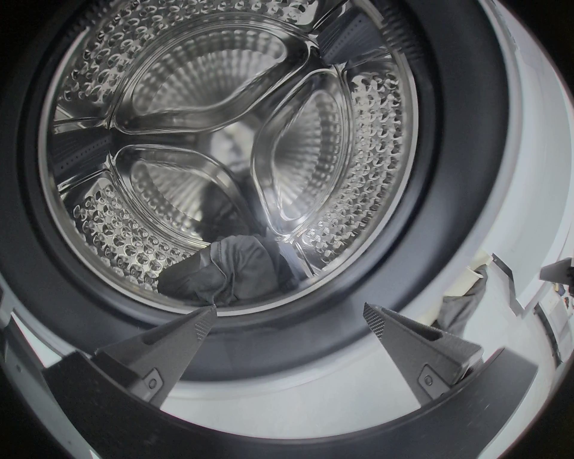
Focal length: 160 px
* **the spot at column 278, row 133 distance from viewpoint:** 260 mm.
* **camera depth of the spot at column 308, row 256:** 335 mm.
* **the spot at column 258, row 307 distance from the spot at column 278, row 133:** 284 mm.
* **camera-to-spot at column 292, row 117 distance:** 255 mm.
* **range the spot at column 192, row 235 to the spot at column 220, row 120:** 254 mm.
